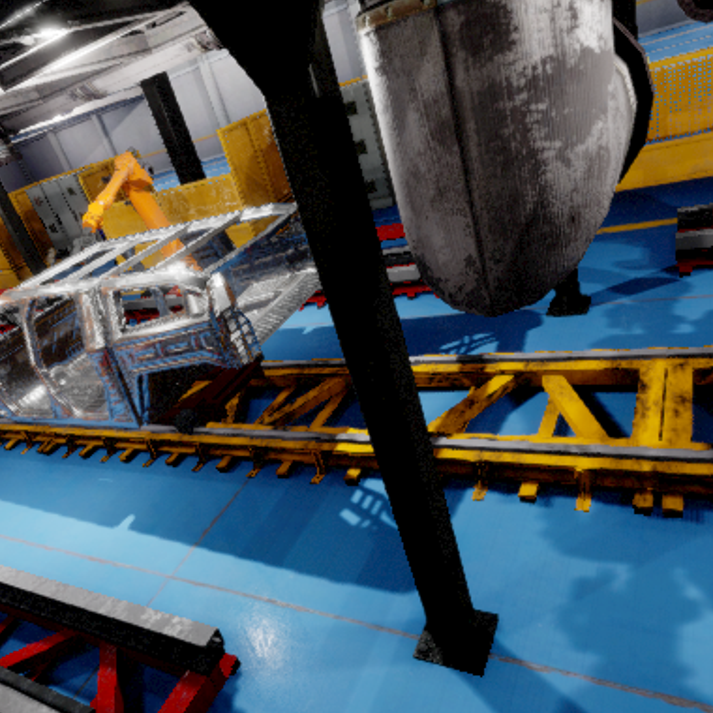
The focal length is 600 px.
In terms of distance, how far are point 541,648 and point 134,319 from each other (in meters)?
8.71

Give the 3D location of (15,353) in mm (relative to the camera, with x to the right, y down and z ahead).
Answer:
(-3930, -28, 6575)

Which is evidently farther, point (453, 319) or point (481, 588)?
point (453, 319)

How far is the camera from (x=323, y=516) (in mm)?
4342

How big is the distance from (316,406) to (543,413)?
2.10m

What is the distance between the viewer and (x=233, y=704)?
3.14 m

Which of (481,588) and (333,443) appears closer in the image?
(481,588)

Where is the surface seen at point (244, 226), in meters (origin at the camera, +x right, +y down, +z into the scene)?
(-2.21, -2.50, 11.64)

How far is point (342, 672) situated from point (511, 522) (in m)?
1.42

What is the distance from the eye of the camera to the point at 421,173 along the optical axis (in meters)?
1.34

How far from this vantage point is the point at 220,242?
5.99 m

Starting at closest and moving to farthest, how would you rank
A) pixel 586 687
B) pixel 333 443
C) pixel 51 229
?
1. pixel 586 687
2. pixel 333 443
3. pixel 51 229

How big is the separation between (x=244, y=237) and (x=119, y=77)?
4.82 metres

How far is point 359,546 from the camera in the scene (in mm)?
3984

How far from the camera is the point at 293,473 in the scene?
16.1ft

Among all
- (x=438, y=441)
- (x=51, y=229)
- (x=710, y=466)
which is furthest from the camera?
(x=51, y=229)

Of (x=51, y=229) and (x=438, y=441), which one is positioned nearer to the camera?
(x=438, y=441)

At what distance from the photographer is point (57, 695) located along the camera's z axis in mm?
3094

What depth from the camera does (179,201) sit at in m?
12.0

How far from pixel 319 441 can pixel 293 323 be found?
3275mm

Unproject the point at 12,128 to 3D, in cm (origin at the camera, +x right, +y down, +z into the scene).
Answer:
(-488, -321, 826)

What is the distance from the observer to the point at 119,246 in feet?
19.3

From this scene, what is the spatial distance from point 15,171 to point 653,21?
3394cm
